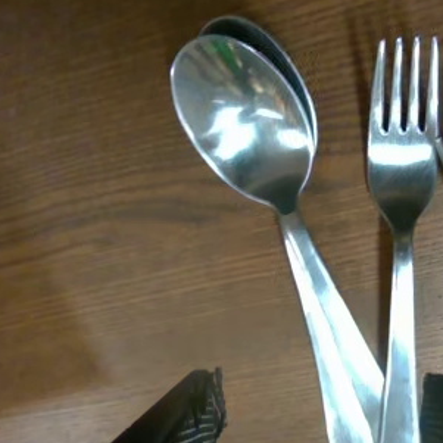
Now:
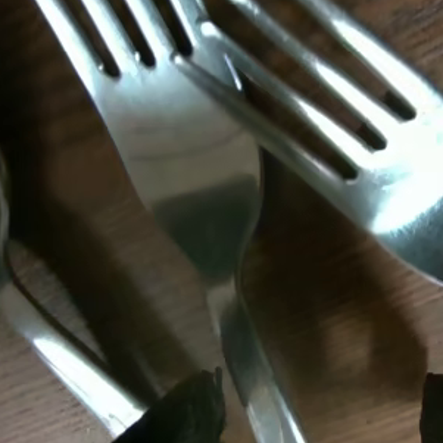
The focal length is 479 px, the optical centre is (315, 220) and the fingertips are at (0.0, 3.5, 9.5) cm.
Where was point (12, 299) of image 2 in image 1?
[292, 220]
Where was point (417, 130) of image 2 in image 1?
out of view
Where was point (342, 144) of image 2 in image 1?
out of view
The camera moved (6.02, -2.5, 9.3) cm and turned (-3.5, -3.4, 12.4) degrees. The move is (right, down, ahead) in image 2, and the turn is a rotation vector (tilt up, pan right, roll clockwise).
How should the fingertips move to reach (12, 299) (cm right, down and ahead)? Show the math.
Same point in image 1: (292, 220)
Lens distortion: small
With the camera's turn undone = (292, 220) rotated by (3.5, 3.4, -12.4) degrees = (318, 193)
Disparity in x = 318 - 12 = 306 px
Pixels from centre = 318 - 315 = 3 px
Depth = (focal length * move right - pixels from centre * move ahead) / disparity = (479 * 6.02 - 3 * 9.3) / 306 = (2883.58 - 27.9) / 306 = 2855.68 / 306 = 9.3 cm
Right of the camera = (x - centre x) * depth / focal length = (12 - 315) * 9.3 / 479 = -5.9 cm
Down from the camera = (y - centre y) * depth / focal length = (299 - 220) * 9.3 / 479 = 1.5 cm
Offset = (right, down, depth) - fingertips = (-5.9, 1.5, 9.3) - (0.0, 3.5, 9.5) = (-5.9, -2.0, -0.2) cm
Is that point where the fingertips would close? no
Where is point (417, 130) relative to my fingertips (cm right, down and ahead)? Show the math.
Same point in image 1: out of view, so can't triangulate
Depth by eye ~ 7.9 cm
Right of the camera = (x - centre x) * depth / focal length = (417 - 315) * 7.9 / 479 = 1.7 cm
Down from the camera = (y - centre y) * depth / focal length = (130 - 220) * 7.9 / 479 = -1.5 cm
Offset = (right, down, depth) - fingertips = (1.7, -1.5, 7.9) - (0.0, 3.5, 9.5) = (1.7, -5.0, -1.6) cm
Is that point where the fingertips would close? no
